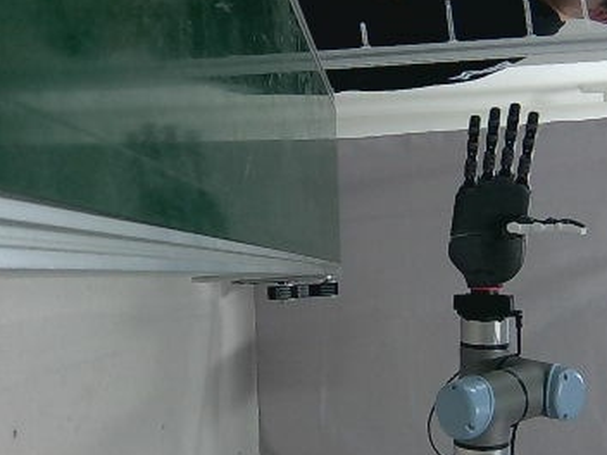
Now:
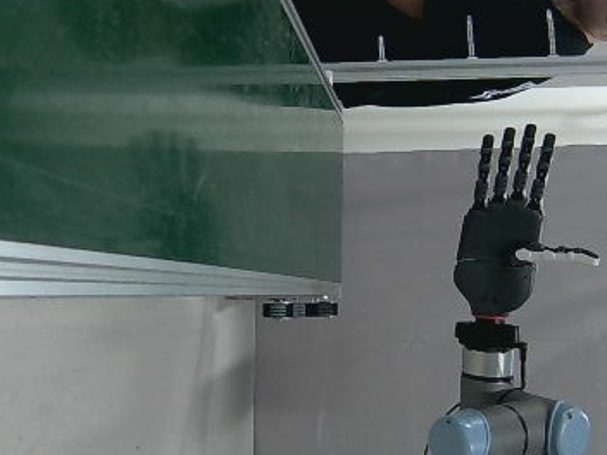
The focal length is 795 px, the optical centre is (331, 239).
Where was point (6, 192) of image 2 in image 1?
[142, 181]
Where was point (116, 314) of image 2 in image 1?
[140, 301]
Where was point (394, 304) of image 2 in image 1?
[388, 282]
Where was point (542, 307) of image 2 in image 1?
[532, 277]
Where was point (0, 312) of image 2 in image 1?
[47, 301]
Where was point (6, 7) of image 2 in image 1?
[135, 25]
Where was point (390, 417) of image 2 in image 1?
[390, 391]
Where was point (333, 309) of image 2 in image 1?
[334, 289]
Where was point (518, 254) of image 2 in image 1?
[508, 227]
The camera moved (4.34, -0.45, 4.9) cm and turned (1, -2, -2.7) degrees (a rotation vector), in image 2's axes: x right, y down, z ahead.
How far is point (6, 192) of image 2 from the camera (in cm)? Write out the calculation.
Match in image 1: (142, 181)
Lens distortion: small
Corrected for the turn = (142, 181) rotated by (-1, 2, 2.7) degrees = (174, 187)
Shift in x = 174 - 6 = 168 px
Pixels from centre = 174 - 331 = -157 px
Depth = (focal length · move right - pixels from centre · move ahead) / shift = (795 · 4.34 - (-157) · 4.9) / 168 = (3450.3 - (-769.3)) / 168 = 4219.6 / 168 = 25.1 cm
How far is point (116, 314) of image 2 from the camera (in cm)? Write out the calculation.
Match in image 1: (140, 301)
Lens distortion: small
Corrected for the turn = (140, 301) rotated by (-1, 2, 2.7) degrees = (166, 306)
Shift in x = 166 - 116 = 50 px
Pixels from centre = 166 - 331 = -165 px
Depth = (focal length · move right - pixels from centre · move ahead) / shift = (795 · 4.34 - (-165) · 4.9) / 50 = (3450.3 - (-808.5)) / 50 = 4258.8 / 50 = 85.2 cm
